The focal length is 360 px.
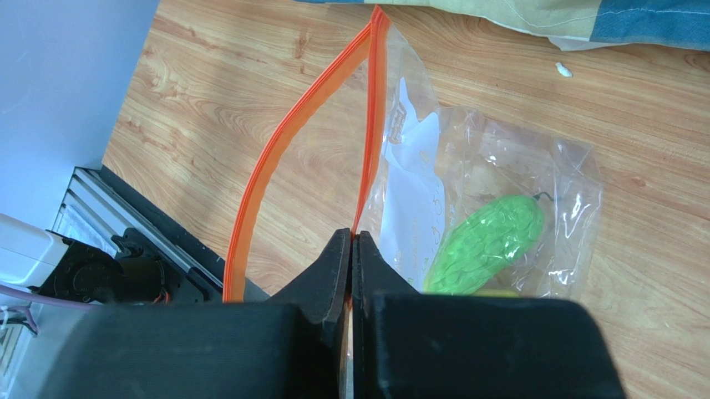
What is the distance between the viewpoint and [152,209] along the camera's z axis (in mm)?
554

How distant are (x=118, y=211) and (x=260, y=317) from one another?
2.132 ft

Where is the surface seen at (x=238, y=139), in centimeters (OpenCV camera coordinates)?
(-14.7, -7.7, 46.7)

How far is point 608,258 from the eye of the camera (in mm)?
274

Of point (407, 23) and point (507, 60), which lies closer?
point (507, 60)

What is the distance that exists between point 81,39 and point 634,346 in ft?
2.566

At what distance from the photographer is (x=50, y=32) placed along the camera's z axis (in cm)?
52.6

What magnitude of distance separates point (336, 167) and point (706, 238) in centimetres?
30.9

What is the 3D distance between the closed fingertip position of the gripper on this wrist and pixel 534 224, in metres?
0.203

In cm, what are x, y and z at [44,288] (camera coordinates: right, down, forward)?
(-31.4, 9.3, 36.3)

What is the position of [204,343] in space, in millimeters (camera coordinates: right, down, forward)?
(-13, 13, 32)

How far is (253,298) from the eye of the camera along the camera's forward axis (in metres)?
0.430

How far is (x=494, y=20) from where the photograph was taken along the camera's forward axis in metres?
0.280

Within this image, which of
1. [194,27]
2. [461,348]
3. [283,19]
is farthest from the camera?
[194,27]

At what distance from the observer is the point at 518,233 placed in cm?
28.1

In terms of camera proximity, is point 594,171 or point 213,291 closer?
point 594,171

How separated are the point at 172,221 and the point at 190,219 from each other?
2.10 inches

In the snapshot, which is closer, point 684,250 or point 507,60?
point 684,250

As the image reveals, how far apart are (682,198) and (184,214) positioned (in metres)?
0.534

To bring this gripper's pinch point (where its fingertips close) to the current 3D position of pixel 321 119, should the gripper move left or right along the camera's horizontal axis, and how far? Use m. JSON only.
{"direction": "left", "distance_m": 0.032}

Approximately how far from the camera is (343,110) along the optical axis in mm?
398

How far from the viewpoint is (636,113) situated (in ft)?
0.902

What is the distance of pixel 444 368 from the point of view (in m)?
0.030

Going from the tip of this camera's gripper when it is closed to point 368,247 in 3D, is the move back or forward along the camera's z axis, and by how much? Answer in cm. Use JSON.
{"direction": "back", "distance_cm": 2.5}

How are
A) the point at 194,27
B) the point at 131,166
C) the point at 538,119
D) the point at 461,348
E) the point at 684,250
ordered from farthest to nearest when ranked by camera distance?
1. the point at 131,166
2. the point at 194,27
3. the point at 538,119
4. the point at 684,250
5. the point at 461,348

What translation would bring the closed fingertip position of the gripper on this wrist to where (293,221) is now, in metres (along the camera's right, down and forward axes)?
(-0.065, 0.010, 0.264)

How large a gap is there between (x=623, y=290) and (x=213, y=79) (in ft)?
1.706
